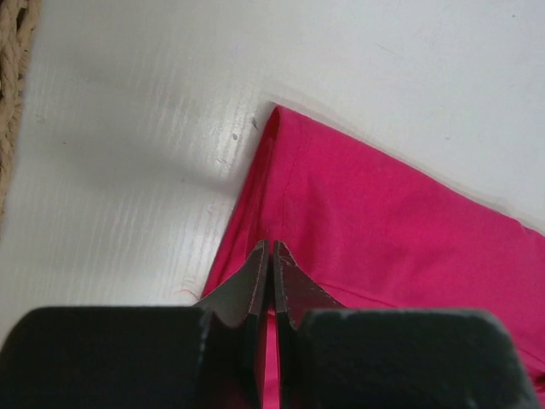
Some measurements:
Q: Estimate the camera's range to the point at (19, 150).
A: About 15.5 cm
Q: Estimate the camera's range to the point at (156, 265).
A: About 19.3 cm
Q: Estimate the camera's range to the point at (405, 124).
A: About 21.1 cm
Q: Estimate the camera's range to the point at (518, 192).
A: About 26.1 cm
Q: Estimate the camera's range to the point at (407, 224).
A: About 23.2 cm
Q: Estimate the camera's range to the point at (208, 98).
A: About 17.3 cm
